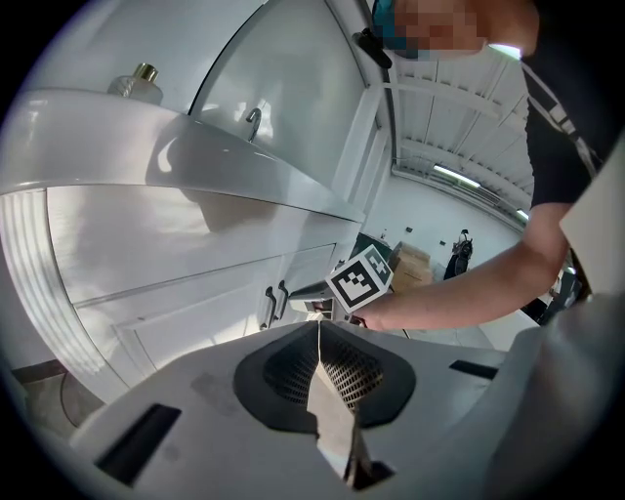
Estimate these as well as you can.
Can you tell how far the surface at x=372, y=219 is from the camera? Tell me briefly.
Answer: 385 cm from the camera.
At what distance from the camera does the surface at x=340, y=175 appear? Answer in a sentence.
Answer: I'd estimate 159 cm.
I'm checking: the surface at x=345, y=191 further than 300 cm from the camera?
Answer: No.
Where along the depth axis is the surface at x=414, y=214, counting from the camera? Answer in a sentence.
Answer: The depth is 381 cm.
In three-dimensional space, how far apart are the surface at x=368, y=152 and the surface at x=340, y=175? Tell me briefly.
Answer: 120 cm or so.
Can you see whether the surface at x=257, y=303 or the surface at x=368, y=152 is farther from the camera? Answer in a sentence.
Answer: The surface at x=368, y=152, it's more distant.
